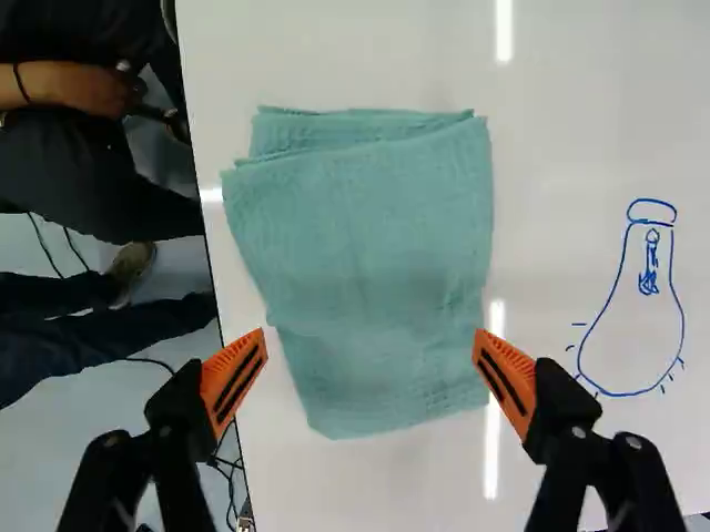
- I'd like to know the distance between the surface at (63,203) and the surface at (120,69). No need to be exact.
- Looks like 25 centimeters.
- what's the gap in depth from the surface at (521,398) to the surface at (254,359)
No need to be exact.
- Roughly 4 centimeters.
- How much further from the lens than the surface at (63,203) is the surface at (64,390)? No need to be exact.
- The surface at (64,390) sits 69 centimeters further back.
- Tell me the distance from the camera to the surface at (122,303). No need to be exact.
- That's 96 centimeters.
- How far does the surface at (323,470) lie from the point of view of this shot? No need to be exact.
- Maybe 23 centimeters.
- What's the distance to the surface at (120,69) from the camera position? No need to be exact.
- 44 centimeters.
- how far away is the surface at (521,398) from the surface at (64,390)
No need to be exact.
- They're about 173 centimeters apart.
